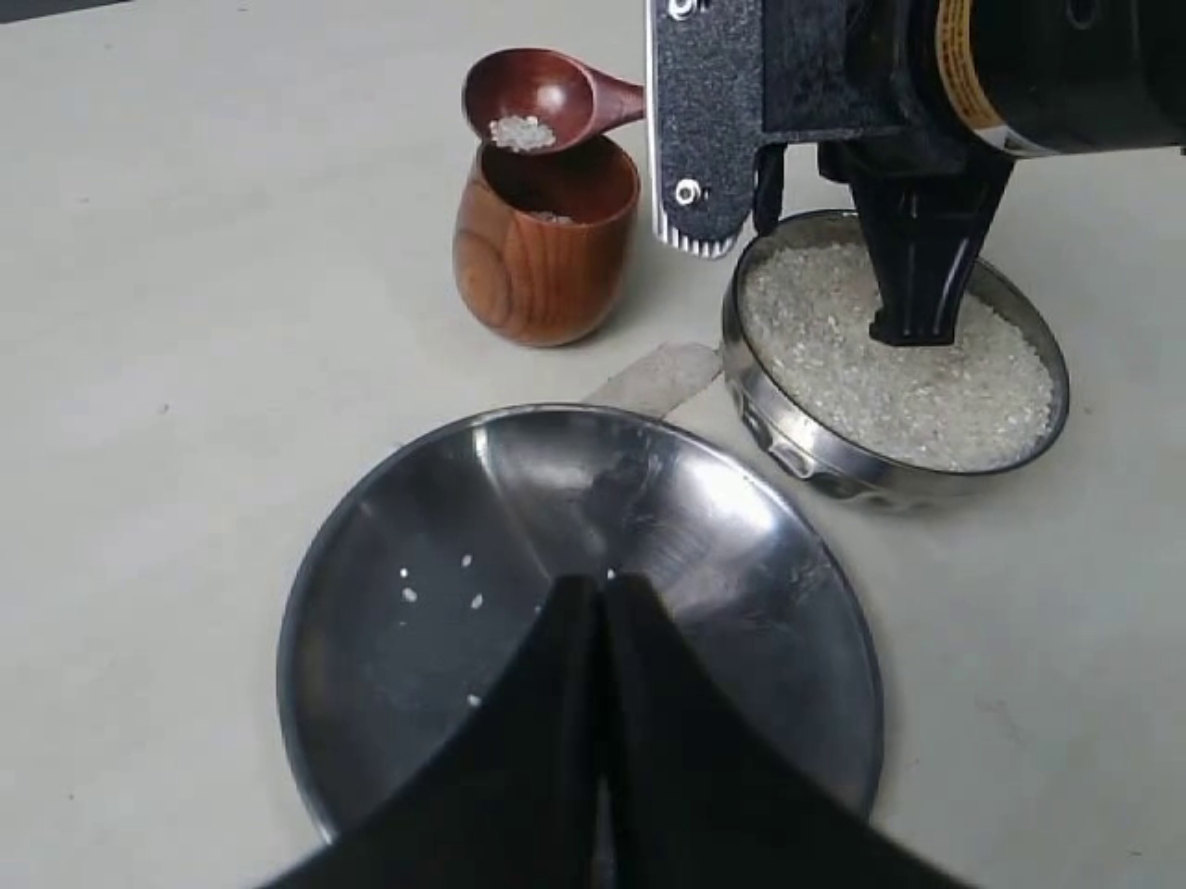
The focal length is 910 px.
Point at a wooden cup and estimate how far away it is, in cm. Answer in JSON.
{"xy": [538, 276], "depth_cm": 35.3}
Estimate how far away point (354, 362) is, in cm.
37.6
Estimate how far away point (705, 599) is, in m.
0.337
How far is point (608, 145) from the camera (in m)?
0.374
